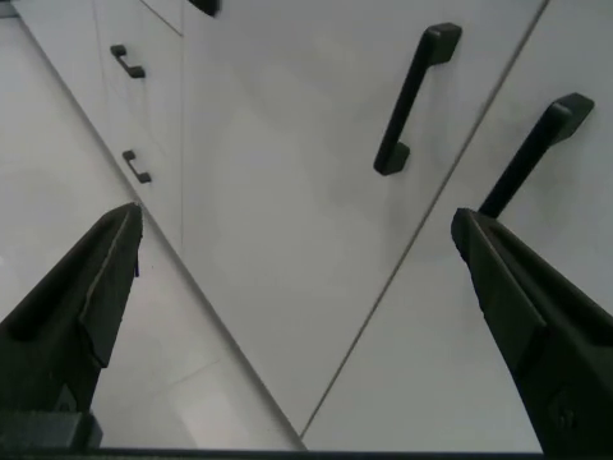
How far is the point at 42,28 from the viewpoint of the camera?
1190 mm

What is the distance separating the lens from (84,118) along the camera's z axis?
126.8 cm

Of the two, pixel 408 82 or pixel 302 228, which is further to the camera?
pixel 302 228

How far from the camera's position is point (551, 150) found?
245 mm

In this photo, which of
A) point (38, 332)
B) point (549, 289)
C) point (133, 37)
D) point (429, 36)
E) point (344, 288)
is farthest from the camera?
point (133, 37)

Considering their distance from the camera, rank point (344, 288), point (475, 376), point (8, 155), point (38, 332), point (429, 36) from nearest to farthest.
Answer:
point (38, 332)
point (429, 36)
point (475, 376)
point (344, 288)
point (8, 155)

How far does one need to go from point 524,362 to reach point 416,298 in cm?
27.1

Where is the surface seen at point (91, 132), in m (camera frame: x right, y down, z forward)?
(-0.657, -0.299, 1.222)

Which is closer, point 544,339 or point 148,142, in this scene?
point 544,339

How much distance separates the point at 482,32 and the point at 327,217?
21.0 cm

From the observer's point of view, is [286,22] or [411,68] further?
[286,22]

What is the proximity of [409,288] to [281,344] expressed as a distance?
0.28 meters

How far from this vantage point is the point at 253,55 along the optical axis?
1.397 ft

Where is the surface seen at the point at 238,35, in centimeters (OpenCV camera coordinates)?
(-7.2, -20.5, 43.4)

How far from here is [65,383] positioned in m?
0.07

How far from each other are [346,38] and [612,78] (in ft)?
0.59

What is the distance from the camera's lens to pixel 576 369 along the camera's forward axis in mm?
80

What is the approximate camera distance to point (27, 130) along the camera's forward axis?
1174mm

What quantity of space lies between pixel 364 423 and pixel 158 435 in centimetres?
40.0

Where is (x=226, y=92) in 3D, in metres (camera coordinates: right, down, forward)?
(-0.095, -0.162, 0.488)

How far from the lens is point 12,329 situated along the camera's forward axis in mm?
72

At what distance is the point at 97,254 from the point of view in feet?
0.31

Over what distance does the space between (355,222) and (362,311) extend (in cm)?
9.5
